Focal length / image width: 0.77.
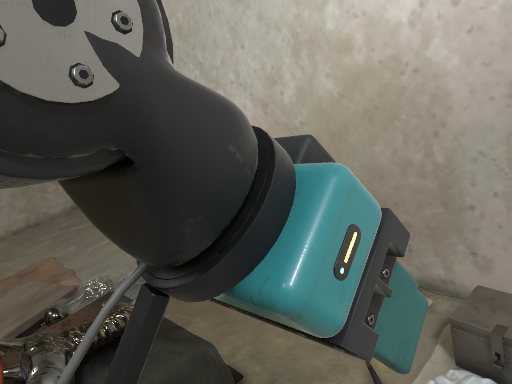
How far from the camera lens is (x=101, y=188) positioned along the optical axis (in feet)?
0.388

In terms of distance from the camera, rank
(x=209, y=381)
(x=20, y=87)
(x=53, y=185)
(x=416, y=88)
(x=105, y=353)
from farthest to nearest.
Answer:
(x=53, y=185), (x=416, y=88), (x=105, y=353), (x=209, y=381), (x=20, y=87)

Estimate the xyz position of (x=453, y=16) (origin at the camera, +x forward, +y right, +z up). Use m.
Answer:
(0.686, 0.341, 0.303)

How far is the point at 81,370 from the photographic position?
1.865 feet

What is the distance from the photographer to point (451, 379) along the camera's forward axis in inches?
27.06

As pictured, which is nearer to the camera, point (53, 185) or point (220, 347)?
point (220, 347)

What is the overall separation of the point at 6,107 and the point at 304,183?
8.7 cm

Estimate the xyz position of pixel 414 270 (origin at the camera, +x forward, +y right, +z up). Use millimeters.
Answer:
(965, 384, -190)

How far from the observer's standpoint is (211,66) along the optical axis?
1217 millimetres

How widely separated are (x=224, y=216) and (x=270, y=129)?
3.410 ft

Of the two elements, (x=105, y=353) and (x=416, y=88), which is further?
(x=416, y=88)

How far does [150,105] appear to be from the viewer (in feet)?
0.304

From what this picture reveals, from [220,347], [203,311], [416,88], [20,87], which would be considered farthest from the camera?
[203,311]

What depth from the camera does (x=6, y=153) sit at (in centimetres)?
8.1

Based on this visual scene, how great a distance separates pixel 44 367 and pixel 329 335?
49.5 centimetres

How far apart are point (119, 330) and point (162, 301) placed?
0.499 m

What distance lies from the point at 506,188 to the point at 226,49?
0.788 meters

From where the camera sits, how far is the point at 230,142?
4.34 inches

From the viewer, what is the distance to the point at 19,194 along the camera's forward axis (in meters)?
2.443

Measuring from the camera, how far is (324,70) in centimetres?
92.3

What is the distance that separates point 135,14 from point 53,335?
587mm

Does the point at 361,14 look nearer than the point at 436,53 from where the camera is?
No

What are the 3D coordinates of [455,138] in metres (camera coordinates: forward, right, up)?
(0.767, 0.385, 0.103)
